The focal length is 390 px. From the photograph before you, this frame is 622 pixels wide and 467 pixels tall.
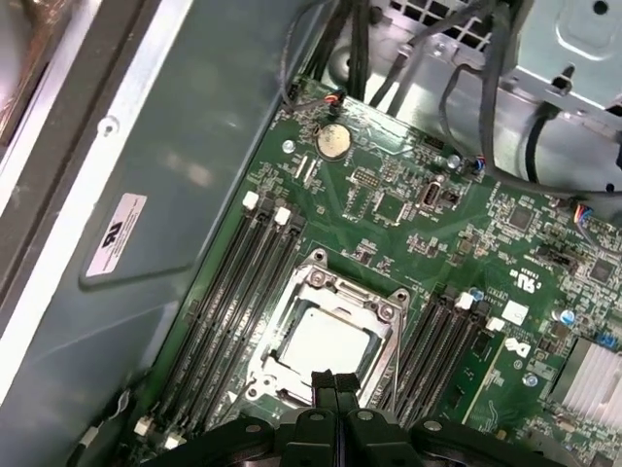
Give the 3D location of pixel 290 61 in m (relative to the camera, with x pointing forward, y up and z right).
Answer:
(0.223, 0.103, -0.012)

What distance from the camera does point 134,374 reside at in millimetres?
229

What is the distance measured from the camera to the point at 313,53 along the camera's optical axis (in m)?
0.250

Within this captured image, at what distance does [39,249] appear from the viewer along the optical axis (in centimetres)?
8.9

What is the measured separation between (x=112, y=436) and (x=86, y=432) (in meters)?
0.039

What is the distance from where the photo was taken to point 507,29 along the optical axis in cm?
16.1

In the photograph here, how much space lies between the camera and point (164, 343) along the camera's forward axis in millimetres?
239

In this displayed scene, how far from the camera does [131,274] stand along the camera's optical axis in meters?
0.154

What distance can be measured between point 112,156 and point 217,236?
150 mm

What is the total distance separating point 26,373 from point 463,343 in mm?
215

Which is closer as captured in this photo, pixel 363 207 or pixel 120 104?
pixel 120 104

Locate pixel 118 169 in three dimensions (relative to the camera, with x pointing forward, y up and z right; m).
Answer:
(0.112, 0.020, -0.057)

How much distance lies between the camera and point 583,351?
22.4 cm

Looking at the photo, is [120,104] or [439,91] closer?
[120,104]

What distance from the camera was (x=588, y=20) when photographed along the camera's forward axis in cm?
15.1

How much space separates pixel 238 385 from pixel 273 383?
0.077 ft

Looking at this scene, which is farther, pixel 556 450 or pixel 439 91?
pixel 439 91
